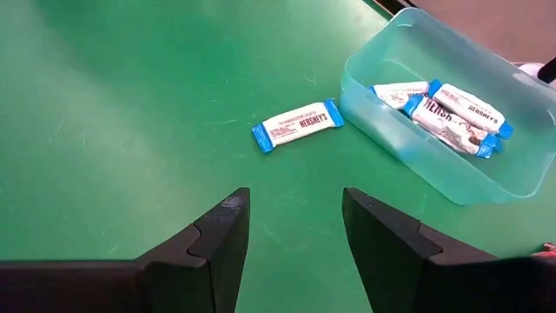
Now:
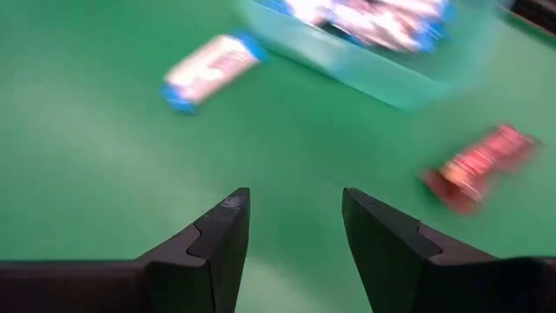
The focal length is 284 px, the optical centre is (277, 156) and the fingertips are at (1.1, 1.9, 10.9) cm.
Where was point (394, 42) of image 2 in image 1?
[459, 145]
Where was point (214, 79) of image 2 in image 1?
[295, 131]
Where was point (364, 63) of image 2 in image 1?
[435, 152]
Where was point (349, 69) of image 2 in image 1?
[419, 155]
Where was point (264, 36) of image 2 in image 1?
[350, 110]
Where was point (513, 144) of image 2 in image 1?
out of view
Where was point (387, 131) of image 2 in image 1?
[437, 218]
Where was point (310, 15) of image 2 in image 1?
[395, 104]
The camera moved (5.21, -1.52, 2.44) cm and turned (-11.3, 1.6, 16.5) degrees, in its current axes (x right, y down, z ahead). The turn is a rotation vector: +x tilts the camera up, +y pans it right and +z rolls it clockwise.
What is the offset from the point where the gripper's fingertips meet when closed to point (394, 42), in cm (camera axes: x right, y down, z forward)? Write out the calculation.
In image 1: (459, 145)
Lens distortion: small
Without the rotation = (459, 145) rotated by (11.3, -1.6, -16.5) degrees = (437, 37)
Parallax in x = 437 − 394 = 43 px
Pixels from centre = 437 − 277 = 160 px
Depth = (focal length × move right − pixels from centre × move ahead) / parallax = (284 × 5.21 − 160 × 2.44) / 43 = (1479.64 − 390.4) / 43 = 1089.24 / 43 = 25.3 cm
Right of the camera ≈ 10.6 cm
Down from the camera ≈ -10.2 cm
From the fingertips = (right, down, depth) − fingertips = (10.6, -10.2, 25.3) − (1.1, 1.9, 10.9) = (9.5, -12.1, 14.4) cm
Between the fingers? no
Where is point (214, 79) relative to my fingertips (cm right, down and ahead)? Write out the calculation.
In image 1: (295, 131)
Lens distortion: small
Without the rotation = (295, 131) rotated by (11.3, -1.6, -16.5) degrees = (271, 70)
Parallax in x = 271 − 214 = 57 px
Pixels from centre = 271 − 277 = -6 px
Depth = (focal length × move right − pixels from centre × move ahead) / parallax = (284 × 5.21 − (-6) × 2.44) / 57 = (1479.64 − (-14.64)) / 57 = 1494.28 / 57 = 26.2 cm
Right of the camera = (x − centre x) × depth / focal length = (214 − 277) × 26.2 / 284 = -5.8 cm
Down from the camera = (y − centre y) × depth / focal length = (79 − 156) × 26.2 / 284 = -7.1 cm
From the fingertips = (right, down, depth) − fingertips = (-5.8, -7.1, 26.2) − (1.1, 1.9, 10.9) = (-6.9, -9.0, 15.3) cm
Between the fingers? no
